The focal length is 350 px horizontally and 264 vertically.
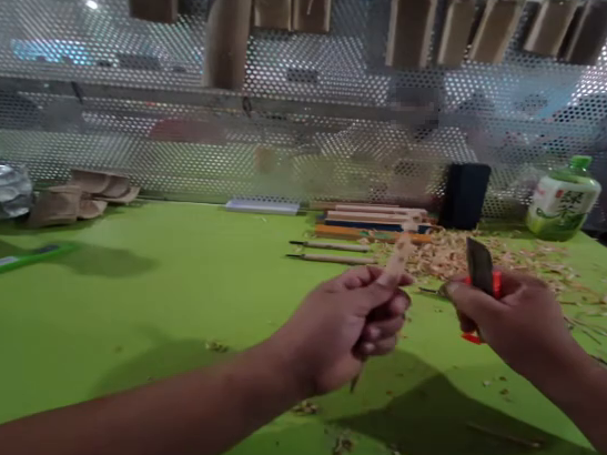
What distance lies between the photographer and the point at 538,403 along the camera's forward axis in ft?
0.977

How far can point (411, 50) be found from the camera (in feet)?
1.737

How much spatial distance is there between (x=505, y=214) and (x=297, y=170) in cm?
52.1

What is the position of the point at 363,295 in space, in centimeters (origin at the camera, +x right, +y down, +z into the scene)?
(4.7, 6.8, 26.8)

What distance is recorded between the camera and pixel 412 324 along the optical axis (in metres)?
0.402

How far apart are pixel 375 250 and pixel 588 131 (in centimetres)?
50.3

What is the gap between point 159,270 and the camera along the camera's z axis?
0.511 meters

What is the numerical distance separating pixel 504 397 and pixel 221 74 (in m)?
0.651

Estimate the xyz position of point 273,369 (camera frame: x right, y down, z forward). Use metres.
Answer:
(-0.018, 0.123, 0.239)

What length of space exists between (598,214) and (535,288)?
0.653 meters

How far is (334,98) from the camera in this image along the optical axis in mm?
4029

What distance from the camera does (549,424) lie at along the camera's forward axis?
281 mm

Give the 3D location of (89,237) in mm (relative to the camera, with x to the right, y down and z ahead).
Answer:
(-338, 19, 612)

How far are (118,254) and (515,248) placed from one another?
0.650 metres

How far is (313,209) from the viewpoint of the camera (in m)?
0.727

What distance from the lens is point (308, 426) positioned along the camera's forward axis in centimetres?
28.7

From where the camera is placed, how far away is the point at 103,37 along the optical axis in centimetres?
702.4
